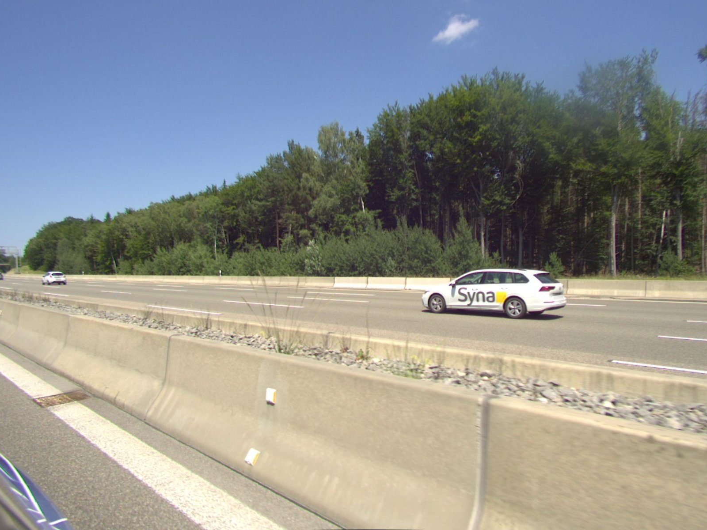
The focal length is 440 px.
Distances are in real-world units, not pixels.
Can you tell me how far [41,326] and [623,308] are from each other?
1250 cm

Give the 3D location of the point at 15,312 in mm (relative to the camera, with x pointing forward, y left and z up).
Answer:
(9453, 6996, -954)

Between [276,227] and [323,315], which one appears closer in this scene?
[323,315]

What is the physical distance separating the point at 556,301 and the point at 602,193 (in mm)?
43957

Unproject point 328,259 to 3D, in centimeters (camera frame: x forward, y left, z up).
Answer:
(5745, 320, 65)

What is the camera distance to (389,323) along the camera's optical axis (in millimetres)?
12351

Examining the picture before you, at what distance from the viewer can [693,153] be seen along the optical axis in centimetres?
4103

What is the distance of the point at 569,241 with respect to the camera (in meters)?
59.5

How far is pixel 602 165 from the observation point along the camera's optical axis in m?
44.9

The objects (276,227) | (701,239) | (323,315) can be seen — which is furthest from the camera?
(276,227)

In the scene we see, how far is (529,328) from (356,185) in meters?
55.1

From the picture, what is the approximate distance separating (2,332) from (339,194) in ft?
193

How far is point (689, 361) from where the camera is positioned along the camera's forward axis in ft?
21.7

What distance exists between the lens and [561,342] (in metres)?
8.63

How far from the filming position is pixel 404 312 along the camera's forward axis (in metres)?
15.5

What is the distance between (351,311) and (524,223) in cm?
4873

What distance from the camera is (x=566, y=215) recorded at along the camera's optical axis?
59.7 metres

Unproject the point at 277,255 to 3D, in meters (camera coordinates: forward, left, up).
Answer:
(75.83, 12.99, 1.68)

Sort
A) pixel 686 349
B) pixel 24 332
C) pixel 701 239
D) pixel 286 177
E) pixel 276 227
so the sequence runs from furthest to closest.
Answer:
pixel 276 227
pixel 286 177
pixel 701 239
pixel 24 332
pixel 686 349

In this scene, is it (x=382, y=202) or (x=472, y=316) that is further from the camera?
(x=382, y=202)

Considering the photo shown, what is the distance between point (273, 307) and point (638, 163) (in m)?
42.5

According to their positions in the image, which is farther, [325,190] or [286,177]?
[286,177]

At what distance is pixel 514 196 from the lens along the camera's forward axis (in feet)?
186
